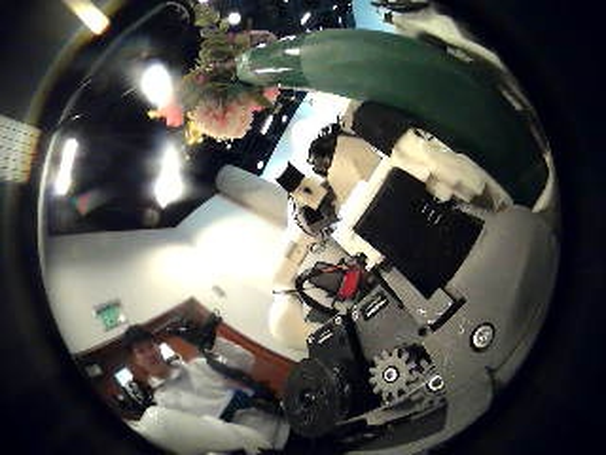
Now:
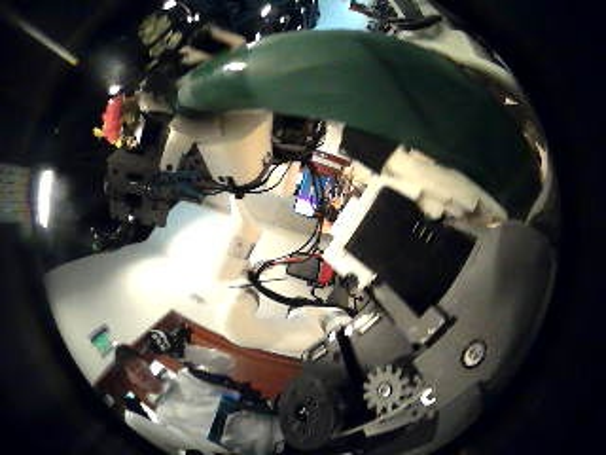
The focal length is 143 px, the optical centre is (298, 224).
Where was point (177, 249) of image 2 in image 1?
[207, 241]
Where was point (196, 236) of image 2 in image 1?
[227, 231]
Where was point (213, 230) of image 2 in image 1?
[244, 228]
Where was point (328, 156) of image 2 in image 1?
hidden
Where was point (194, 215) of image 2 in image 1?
[227, 211]
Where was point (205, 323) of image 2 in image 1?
[223, 316]
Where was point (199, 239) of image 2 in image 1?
[230, 235]
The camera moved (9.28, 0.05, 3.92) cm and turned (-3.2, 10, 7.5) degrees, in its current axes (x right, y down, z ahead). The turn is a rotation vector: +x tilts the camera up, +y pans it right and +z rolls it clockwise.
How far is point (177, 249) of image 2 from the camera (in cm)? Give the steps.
Match in image 1: (207, 241)
Lens distortion: too large to triangulate
Estimated depth: about 176.7 cm
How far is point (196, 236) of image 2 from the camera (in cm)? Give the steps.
Match in image 1: (227, 231)
Lens distortion: too large to triangulate
Estimated depth: about 205.5 cm
